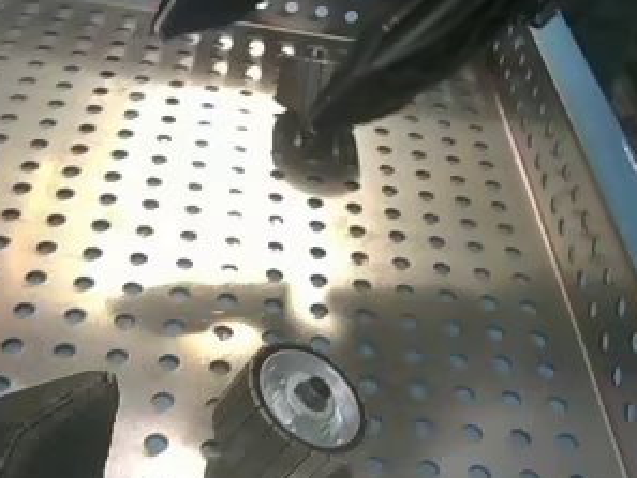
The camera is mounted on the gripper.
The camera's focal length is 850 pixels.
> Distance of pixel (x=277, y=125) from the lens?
It's about 358 millimetres away.
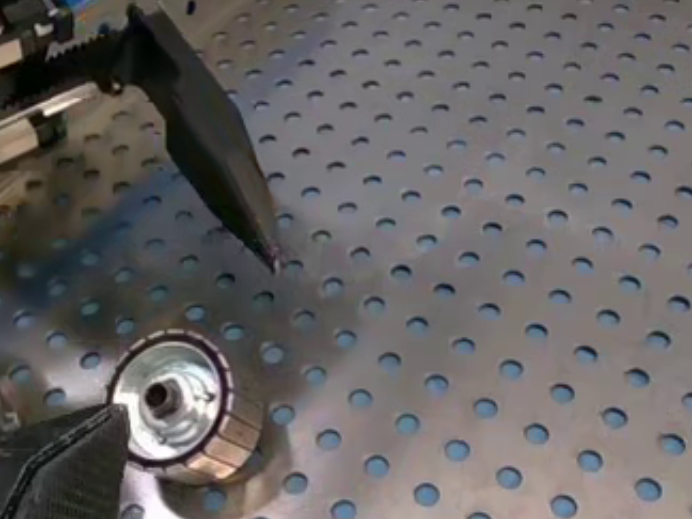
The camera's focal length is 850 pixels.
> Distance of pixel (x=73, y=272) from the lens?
It's about 270 millimetres away.
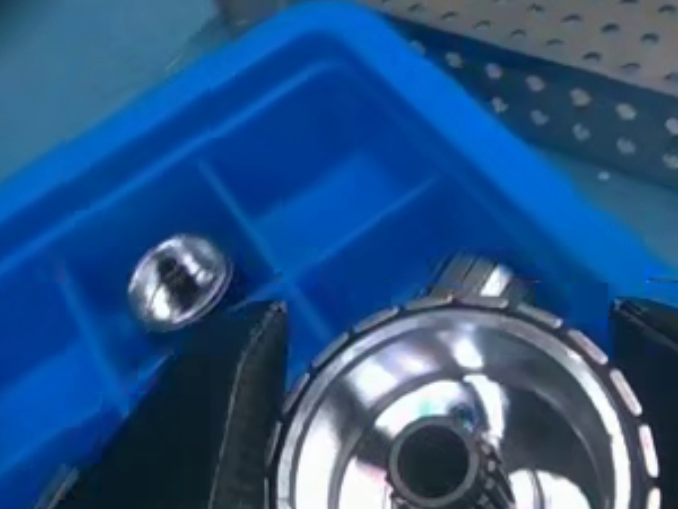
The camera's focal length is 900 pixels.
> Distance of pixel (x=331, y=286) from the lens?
It's about 236 millimetres away.
